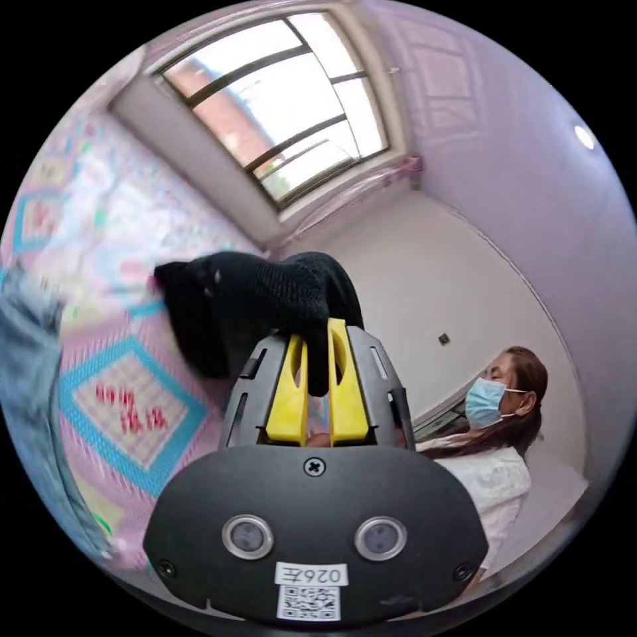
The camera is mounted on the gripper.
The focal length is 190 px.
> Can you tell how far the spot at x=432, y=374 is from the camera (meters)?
1.433
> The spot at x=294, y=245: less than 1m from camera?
no
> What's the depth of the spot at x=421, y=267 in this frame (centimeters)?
173.9
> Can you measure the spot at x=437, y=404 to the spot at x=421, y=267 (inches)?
52.9
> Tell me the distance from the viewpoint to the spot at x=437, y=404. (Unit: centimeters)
134.1
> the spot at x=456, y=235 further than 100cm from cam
yes
